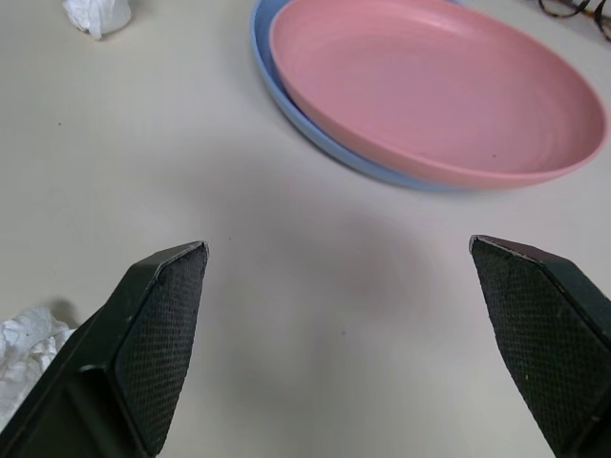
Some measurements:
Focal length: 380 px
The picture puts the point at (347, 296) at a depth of 172 mm.
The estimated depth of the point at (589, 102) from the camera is 235 mm.
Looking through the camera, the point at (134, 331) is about 62 mm away.
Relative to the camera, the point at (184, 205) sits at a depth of 177 mm.
